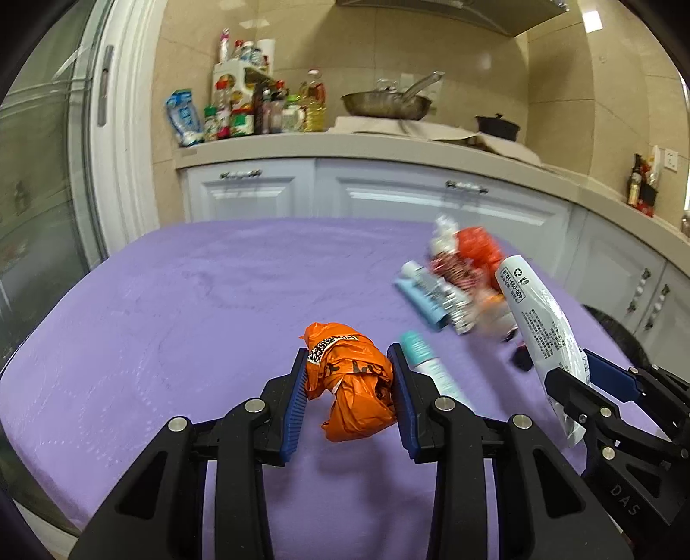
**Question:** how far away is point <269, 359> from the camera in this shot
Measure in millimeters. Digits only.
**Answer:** 195

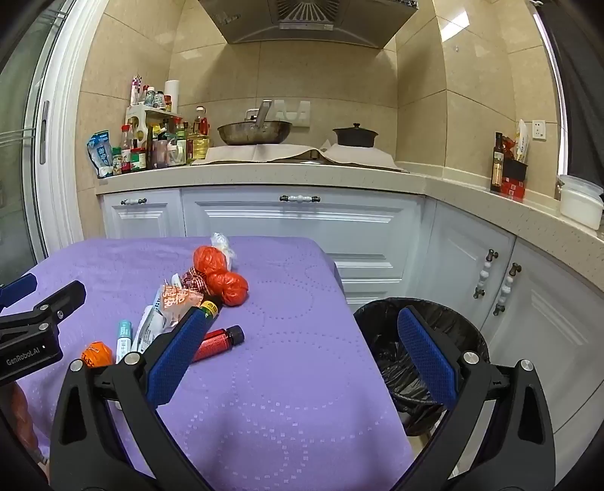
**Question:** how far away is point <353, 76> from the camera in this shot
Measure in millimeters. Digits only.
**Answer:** 1020

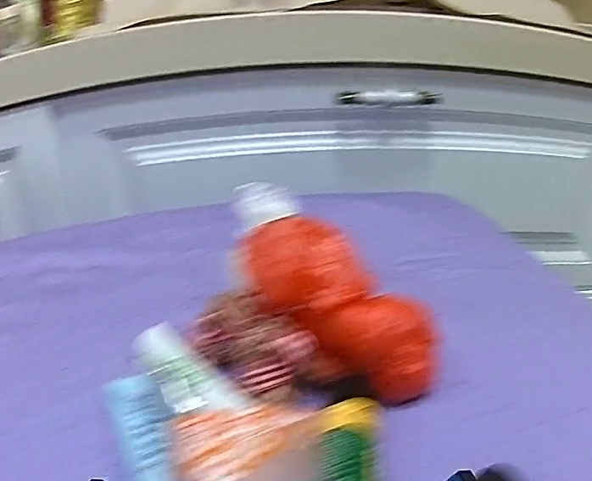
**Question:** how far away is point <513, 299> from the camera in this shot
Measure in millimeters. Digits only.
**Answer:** 299

